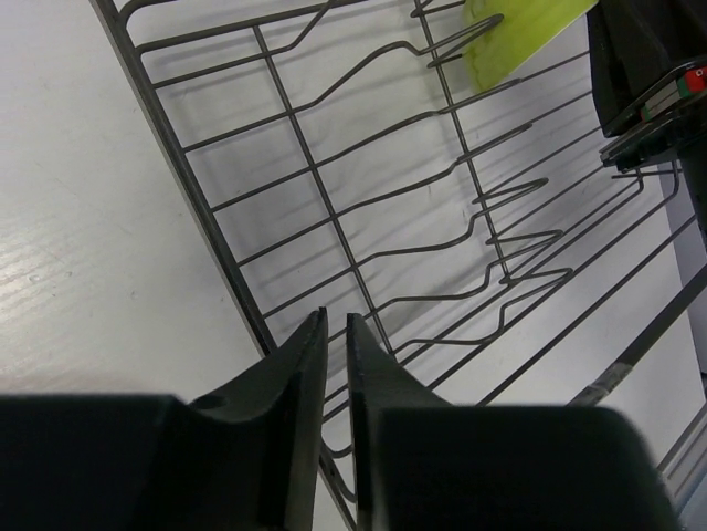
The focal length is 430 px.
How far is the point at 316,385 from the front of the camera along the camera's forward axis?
110 millimetres

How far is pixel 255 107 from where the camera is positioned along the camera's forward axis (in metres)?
0.241

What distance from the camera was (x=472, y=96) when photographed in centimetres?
31.7

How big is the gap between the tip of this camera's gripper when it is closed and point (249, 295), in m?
0.108

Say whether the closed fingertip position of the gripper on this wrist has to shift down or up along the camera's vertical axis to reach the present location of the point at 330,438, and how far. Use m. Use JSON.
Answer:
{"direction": "down", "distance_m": 0.091}

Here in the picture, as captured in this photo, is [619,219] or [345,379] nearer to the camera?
[345,379]

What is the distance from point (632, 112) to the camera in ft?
0.616

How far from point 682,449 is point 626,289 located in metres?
0.234

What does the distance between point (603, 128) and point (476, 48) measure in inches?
4.78

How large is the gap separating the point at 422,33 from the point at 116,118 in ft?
0.668

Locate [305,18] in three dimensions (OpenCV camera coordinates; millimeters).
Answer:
(-27, -147, 252)

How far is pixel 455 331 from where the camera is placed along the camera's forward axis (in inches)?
12.65

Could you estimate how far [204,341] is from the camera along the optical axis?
0.767ft

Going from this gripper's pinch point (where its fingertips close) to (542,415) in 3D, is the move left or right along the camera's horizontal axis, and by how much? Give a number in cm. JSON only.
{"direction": "right", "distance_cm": 2.1}

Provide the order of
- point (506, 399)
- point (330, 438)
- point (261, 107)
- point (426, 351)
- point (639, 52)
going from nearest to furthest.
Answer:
point (639, 52) → point (261, 107) → point (330, 438) → point (426, 351) → point (506, 399)

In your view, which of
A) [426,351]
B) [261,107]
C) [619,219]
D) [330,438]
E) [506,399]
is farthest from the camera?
[619,219]

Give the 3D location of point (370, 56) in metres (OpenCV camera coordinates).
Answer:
(0.012, -0.135, 0.274)

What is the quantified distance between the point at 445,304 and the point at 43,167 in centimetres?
25.2

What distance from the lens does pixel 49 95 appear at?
0.194 meters

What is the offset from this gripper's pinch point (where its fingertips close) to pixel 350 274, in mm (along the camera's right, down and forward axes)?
(5, -14, 127)

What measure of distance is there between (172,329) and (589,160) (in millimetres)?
373

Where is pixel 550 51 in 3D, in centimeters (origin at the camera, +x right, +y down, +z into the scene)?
(16.6, -18.1, 35.7)

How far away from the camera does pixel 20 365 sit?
0.194 meters

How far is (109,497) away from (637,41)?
22.6 centimetres

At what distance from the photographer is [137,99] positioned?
0.694 feet

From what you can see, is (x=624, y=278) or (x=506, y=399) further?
(x=624, y=278)

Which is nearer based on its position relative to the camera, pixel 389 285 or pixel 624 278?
pixel 389 285
